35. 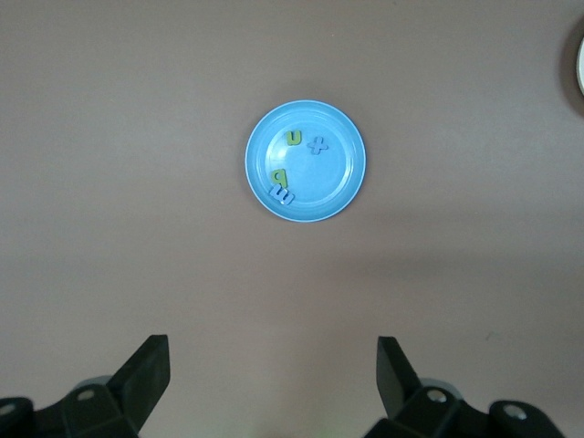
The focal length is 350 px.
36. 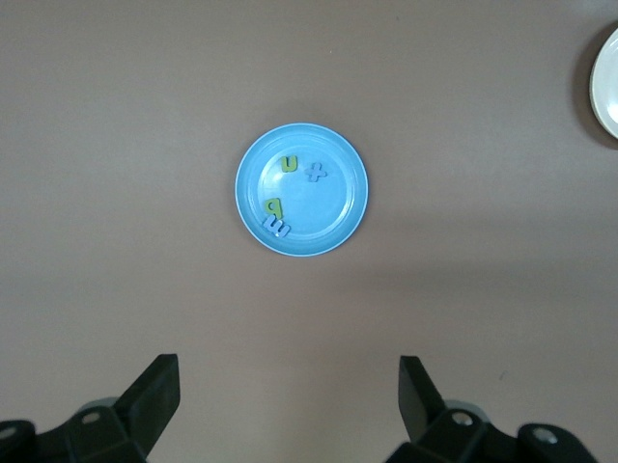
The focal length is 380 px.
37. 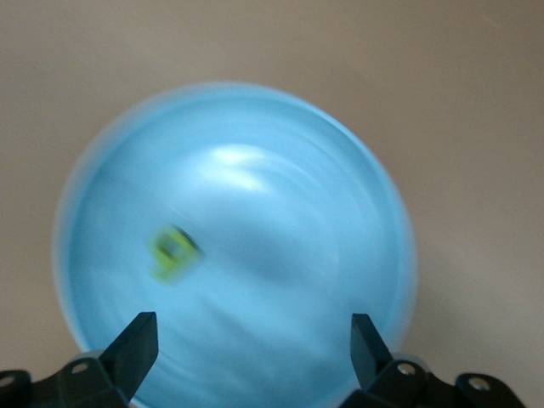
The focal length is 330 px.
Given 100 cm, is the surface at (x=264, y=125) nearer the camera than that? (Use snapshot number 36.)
yes

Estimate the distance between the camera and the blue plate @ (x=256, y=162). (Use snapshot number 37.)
19.9 cm

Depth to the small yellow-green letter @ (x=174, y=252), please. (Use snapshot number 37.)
20.4 cm

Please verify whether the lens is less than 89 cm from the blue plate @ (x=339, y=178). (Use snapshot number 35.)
yes

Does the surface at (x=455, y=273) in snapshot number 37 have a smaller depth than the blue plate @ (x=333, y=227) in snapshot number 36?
yes

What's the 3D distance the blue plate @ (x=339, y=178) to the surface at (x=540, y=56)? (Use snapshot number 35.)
38.4 cm

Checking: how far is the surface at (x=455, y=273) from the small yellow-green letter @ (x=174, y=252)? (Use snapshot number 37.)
17.7 cm

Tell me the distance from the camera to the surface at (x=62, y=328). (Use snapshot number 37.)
21.7 cm

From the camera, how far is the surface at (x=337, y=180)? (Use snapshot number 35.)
60.5 cm

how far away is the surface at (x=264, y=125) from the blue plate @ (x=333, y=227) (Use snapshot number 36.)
18.9 cm

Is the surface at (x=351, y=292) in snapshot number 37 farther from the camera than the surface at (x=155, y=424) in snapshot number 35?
no

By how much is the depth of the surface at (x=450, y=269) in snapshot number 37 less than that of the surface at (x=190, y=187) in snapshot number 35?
41.4 cm

